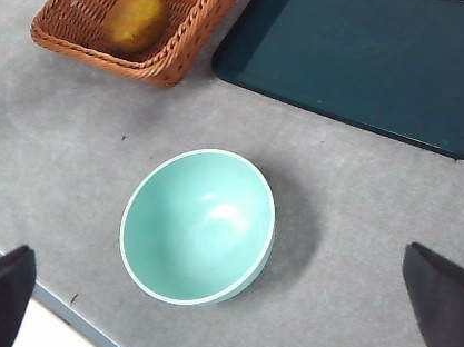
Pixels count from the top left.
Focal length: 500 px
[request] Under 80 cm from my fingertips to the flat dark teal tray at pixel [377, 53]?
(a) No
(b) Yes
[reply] b
